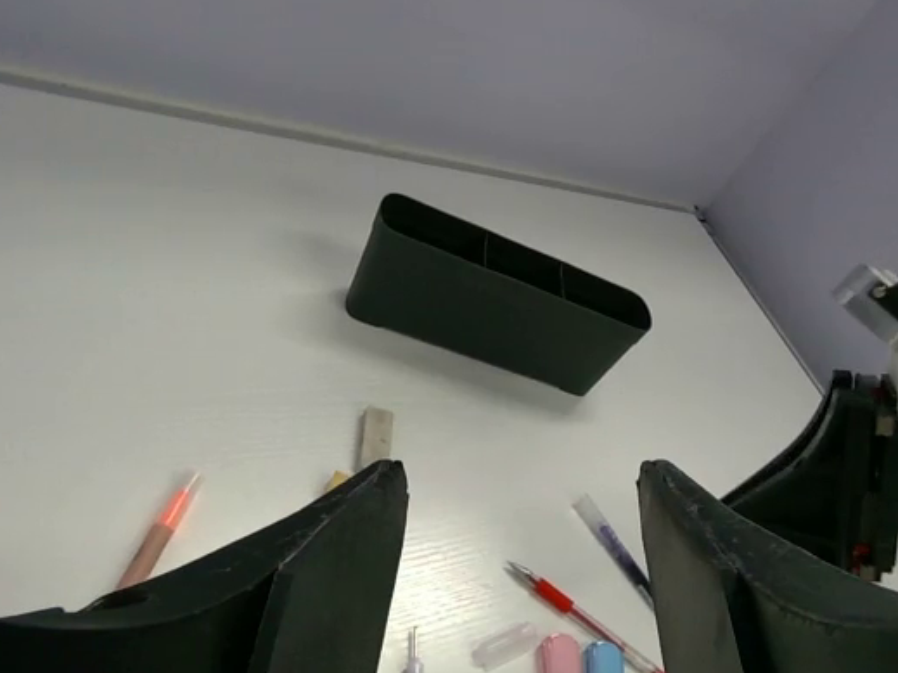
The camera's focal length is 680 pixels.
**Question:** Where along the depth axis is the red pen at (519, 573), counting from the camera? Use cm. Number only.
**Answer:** 47.7

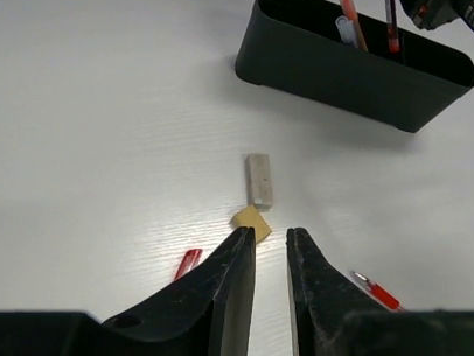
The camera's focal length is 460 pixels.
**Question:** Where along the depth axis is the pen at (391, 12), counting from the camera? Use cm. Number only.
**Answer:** 42.6

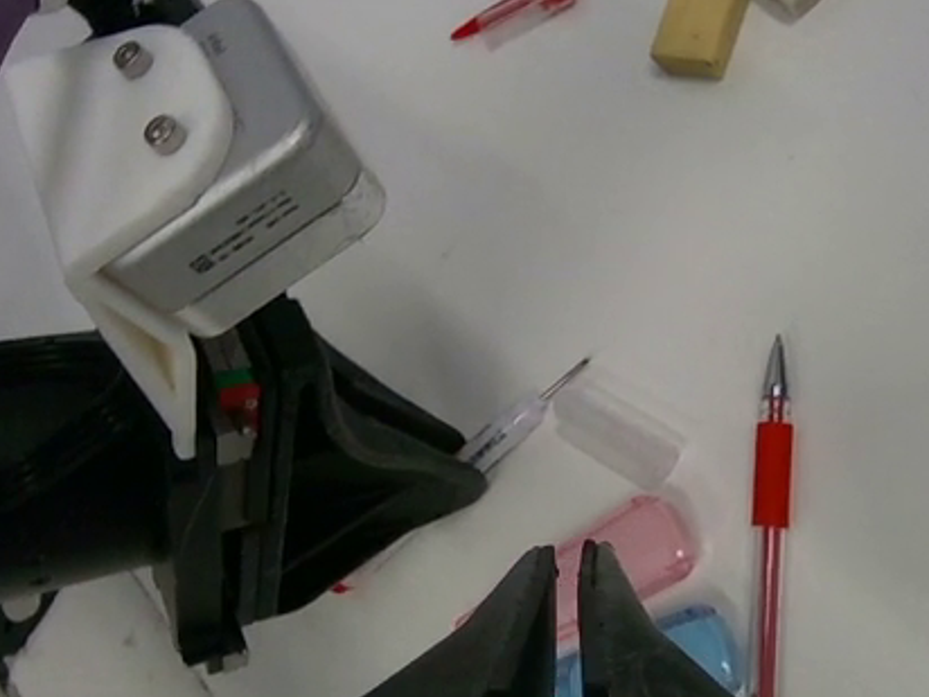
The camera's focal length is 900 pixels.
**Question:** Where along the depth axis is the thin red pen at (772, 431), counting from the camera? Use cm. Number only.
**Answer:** 24.7

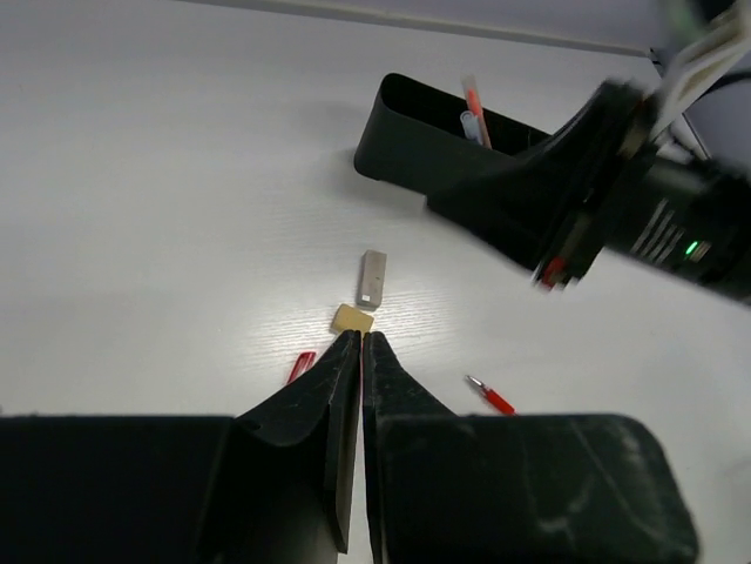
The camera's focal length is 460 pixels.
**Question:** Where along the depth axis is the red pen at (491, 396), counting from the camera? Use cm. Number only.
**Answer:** 42.2

